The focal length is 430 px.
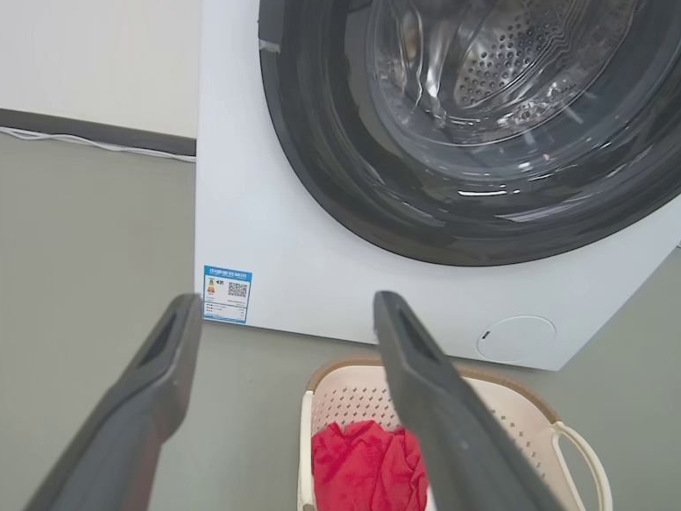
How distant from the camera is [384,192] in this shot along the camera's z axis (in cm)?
50.1

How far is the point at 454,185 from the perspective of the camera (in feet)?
1.691

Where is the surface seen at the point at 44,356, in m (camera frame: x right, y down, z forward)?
(-0.439, 0.151, 0.588)

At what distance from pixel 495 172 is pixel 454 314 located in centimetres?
23.6

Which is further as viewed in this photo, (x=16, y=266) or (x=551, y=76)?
(x=16, y=266)

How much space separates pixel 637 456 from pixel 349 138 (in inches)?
25.80

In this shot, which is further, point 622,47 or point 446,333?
point 446,333

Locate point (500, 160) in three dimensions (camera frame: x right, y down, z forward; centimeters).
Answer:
(18.4, -11.1, 51.6)

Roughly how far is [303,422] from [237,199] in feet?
0.889

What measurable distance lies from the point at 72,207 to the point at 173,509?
639mm

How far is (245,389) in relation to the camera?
62.2 centimetres

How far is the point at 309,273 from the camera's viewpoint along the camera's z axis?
0.607 m

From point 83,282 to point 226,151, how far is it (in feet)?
1.374

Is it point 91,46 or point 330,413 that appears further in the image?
point 91,46

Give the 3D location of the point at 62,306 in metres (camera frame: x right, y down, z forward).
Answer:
(-0.457, 0.085, 0.656)

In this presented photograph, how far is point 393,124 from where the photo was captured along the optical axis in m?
0.478

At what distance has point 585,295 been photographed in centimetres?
64.0

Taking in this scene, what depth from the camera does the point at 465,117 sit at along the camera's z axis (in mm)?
497

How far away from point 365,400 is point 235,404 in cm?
18.9

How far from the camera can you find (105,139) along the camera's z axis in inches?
40.93

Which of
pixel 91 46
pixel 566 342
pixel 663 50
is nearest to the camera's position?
pixel 663 50

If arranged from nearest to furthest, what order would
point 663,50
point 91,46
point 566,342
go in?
point 663,50
point 566,342
point 91,46

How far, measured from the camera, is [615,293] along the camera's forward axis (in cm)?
63.8
